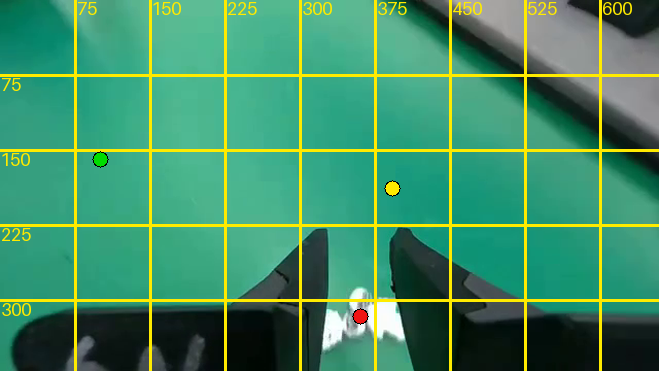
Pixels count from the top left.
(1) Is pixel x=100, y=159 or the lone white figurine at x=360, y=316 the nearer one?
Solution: the lone white figurine at x=360, y=316
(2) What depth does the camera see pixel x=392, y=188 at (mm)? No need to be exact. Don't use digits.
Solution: two hundred fifty-one millimetres
